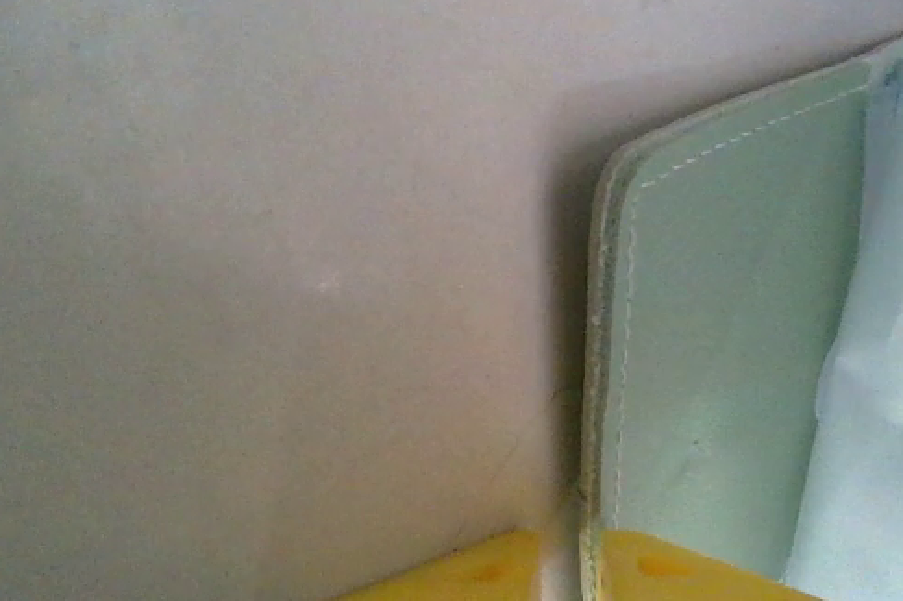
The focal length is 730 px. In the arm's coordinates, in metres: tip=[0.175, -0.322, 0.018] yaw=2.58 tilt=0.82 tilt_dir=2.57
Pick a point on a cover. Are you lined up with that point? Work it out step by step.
Cover: at (720, 354)
Spot straight below the gripper: (543, 551)
Offset right in the picture ≈ 0.031 m
Offset up in the picture ≈ 0.020 m
Picture right, in the arm's axes = (cos(yaw), sin(yaw)) = (cos(2.58), sin(2.58)) = (-0.846, 0.533)
Picture up, in the arm's axes = (-sin(yaw), cos(yaw)) = (-0.533, -0.846)
Move = offset right × picture right + offset up × picture up = 0.031 × (-0.846, 0.533) + 0.020 × (-0.533, -0.846) = (-0.037, 0.000) m
New position = tip + move = (0.175, -0.322) + (-0.037, 0.000) = (0.138, -0.322) m
Length of the move = √((-0.037)² + 0.000²) = 0.037 m
Lined up (within 0.02 m)? 0.037 ≥ 0.02, so no
